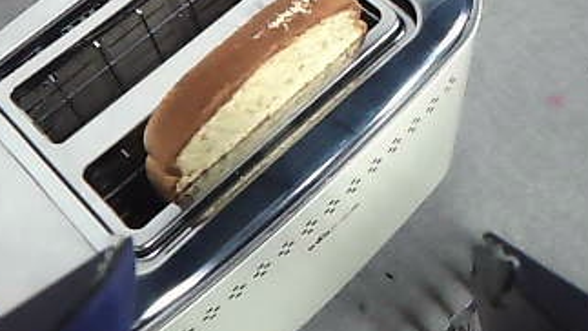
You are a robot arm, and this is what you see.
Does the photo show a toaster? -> yes
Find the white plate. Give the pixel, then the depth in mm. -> no white plate in this image
